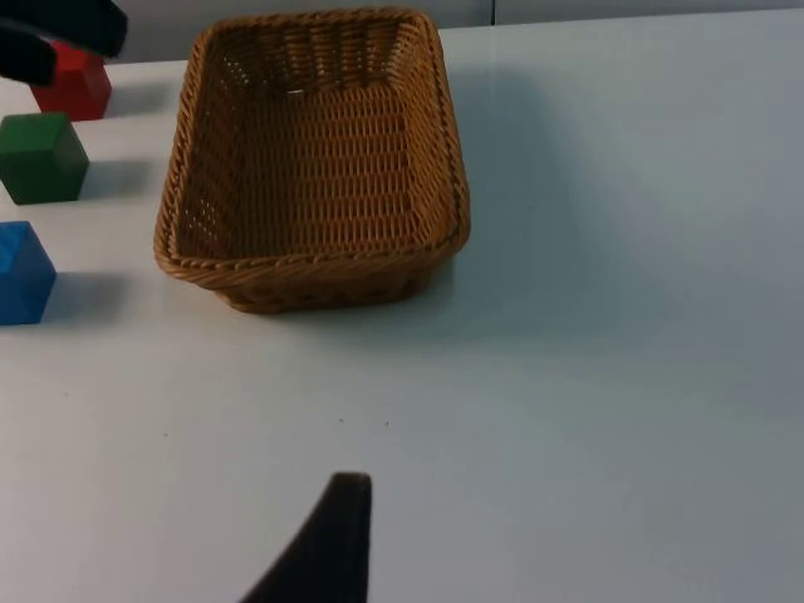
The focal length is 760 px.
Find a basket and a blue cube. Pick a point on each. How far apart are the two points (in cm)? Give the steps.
Basket: pixel (314, 157), depth ≈ 60.8 cm
Blue cube: pixel (24, 271), depth ≈ 50.4 cm
Gap across the image ≈ 20.2 cm
Depth gap = 60.8 - 50.4 = 10.4 cm
Distance = √(gap across the image² + depth gap²) = √(20.2² + 10.4²) = 22.7 cm
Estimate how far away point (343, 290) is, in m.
0.488
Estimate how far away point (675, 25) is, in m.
0.721
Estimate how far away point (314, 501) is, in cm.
42.2
